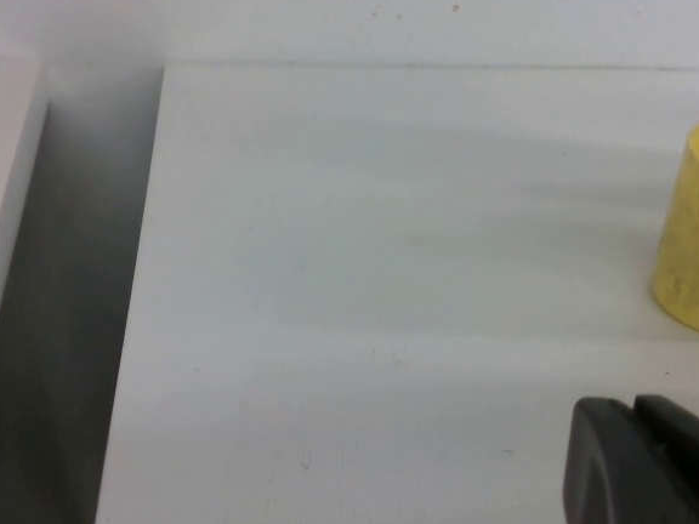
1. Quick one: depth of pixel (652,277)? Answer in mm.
Around 399 mm
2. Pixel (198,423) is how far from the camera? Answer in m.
Around 0.307 m
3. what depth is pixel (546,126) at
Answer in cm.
Around 52.3 cm
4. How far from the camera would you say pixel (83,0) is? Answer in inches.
Around 21.1 in
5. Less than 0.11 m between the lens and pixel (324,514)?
No
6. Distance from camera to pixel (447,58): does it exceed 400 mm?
Yes
